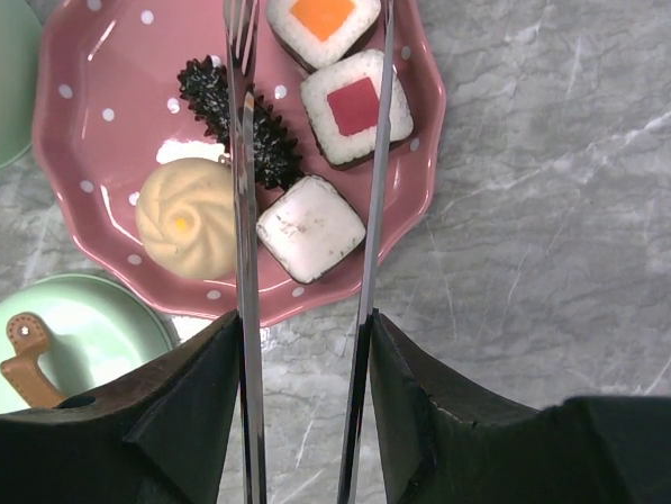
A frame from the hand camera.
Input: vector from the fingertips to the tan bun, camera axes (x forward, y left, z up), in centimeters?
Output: [4.4, 5.4, 4.6]
